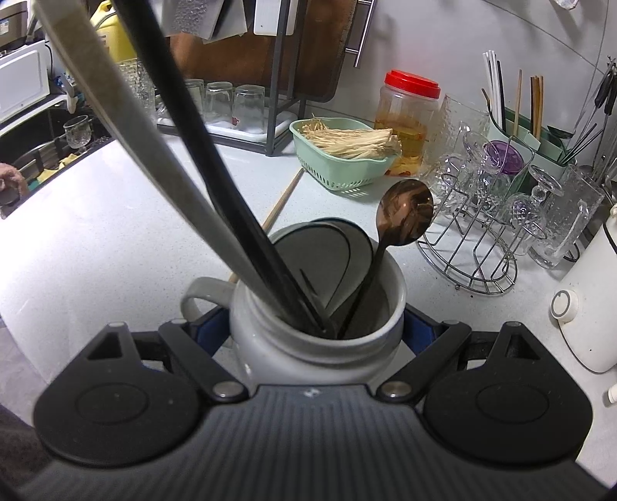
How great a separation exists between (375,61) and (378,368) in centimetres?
50.7

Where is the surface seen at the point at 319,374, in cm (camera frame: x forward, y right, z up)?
(9.3, 0.2, -4.9)

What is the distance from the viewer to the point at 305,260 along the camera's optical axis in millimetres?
127

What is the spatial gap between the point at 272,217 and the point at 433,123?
0.30m

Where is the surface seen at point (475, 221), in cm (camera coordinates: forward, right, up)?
(36.8, 23.7, 2.3)

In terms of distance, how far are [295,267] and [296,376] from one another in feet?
0.16

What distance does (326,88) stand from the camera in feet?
1.40

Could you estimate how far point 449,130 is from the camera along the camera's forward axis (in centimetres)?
38.1

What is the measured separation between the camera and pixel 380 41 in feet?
1.34

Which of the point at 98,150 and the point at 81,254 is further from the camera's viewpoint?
the point at 98,150

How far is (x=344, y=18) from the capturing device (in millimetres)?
366

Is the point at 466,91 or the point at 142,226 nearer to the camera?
the point at 142,226

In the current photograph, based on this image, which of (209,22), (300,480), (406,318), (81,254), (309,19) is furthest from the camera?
(309,19)

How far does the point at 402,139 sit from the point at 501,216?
193 millimetres

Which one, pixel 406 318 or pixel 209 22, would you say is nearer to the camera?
pixel 406 318

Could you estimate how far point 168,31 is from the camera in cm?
35.7

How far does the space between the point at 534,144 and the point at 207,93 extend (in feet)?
1.85

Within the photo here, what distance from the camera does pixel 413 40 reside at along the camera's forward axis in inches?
15.26

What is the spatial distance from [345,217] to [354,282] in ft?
0.76

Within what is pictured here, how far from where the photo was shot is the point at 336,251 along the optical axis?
0.418ft

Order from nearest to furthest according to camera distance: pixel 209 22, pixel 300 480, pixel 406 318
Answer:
pixel 300 480, pixel 406 318, pixel 209 22

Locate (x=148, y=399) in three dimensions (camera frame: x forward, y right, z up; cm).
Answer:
(4.5, -3.4, -3.3)

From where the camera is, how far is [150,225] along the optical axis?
0.29 meters
